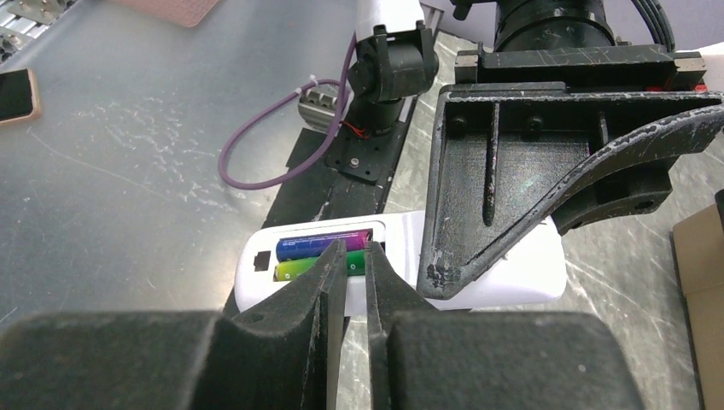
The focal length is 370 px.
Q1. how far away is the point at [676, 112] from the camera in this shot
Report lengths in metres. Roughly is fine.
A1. 0.13 m

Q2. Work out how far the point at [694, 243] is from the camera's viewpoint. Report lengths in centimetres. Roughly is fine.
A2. 47 cm

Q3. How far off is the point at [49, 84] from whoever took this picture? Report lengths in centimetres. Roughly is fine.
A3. 46 cm

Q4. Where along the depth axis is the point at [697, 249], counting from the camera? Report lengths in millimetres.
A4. 460 mm

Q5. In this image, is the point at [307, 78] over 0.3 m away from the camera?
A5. Yes

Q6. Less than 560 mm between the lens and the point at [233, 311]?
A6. Yes

